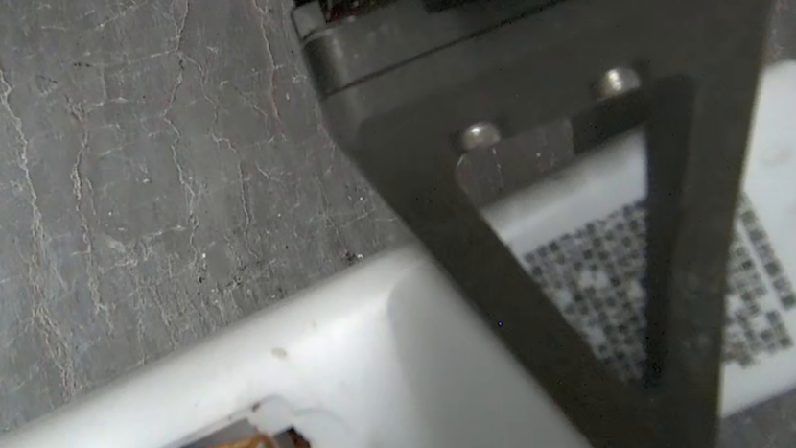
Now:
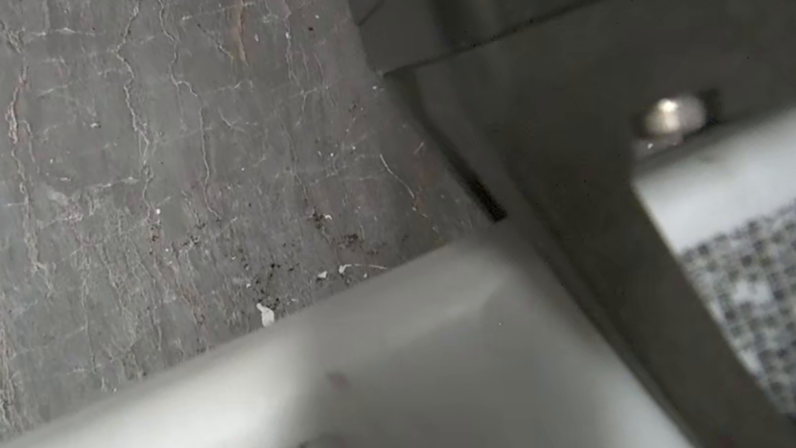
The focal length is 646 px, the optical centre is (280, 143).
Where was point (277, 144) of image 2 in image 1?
[310, 191]
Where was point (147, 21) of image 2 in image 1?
[189, 87]
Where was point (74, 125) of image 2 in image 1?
[129, 181]
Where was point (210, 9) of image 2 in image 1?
[245, 73]
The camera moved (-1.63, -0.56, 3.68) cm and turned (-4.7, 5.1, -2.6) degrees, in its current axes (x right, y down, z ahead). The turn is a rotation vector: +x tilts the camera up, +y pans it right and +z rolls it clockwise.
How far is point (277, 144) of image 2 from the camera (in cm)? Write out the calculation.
In image 1: (310, 191)
Lens distortion: small
Corrected for the turn = (310, 191) rotated by (4.7, -5.1, 2.6) degrees = (251, 138)
Parallax in x = 251 - 277 = -26 px
Pixels from centre = 251 - 280 = -29 px
Depth = (focal length * move right - pixels from centre * move ahead) / parallax = (646 * (-1.63) - (-29) * 3.68) / (-26) = (-1052.98 - (-106.72)) / (-26) = -946.26 / (-26) = 36.4 cm
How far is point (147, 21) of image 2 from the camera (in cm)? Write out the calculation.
In image 1: (189, 87)
Lens distortion: small
Corrected for the turn = (189, 87) rotated by (4.7, -5.1, 2.6) degrees = (132, 26)
Parallax in x = 132 - 147 = -15 px
Pixels from centre = 132 - 280 = -148 px
Depth = (focal length * move right - pixels from centre * move ahead) / parallax = (646 * (-1.63) - (-148) * 3.68) / (-15) = (-1052.98 - (-544.64)) / (-15) = -508.34 / (-15) = 33.9 cm
